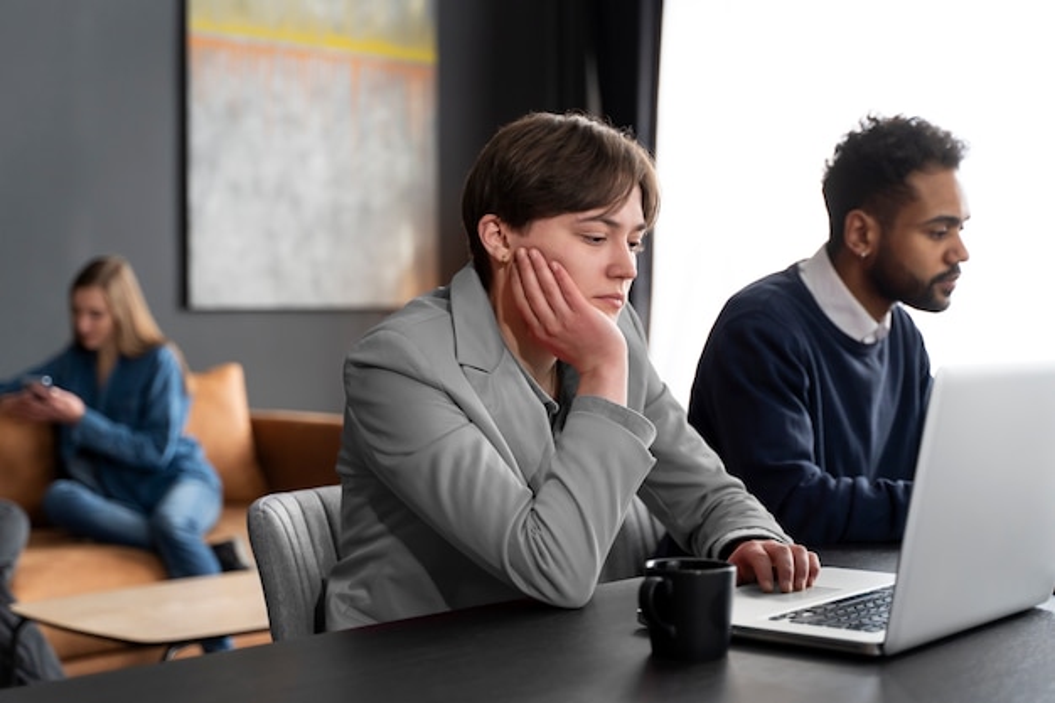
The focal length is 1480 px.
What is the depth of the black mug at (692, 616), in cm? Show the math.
Edges: (686, 557), (686, 662)
True size ≈ 9.1 cm
Apparent size = 662 - 557 = 105 px
Depth = focal length × true size / apparent size = 1480 × 9.1 / 105 = 128.3 cm
